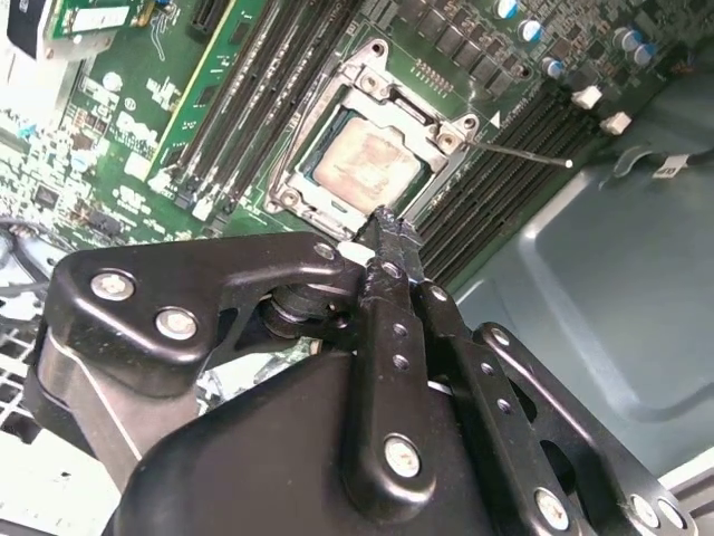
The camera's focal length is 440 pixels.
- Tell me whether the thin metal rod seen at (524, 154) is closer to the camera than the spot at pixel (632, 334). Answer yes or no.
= no
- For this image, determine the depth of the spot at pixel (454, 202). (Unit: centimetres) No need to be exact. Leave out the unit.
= 24
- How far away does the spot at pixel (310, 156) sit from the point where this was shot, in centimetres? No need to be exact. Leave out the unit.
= 22
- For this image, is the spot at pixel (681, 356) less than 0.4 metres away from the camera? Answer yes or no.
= yes
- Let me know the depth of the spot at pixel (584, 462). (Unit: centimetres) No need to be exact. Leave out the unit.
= 9
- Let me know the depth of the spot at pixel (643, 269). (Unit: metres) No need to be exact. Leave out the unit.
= 0.17
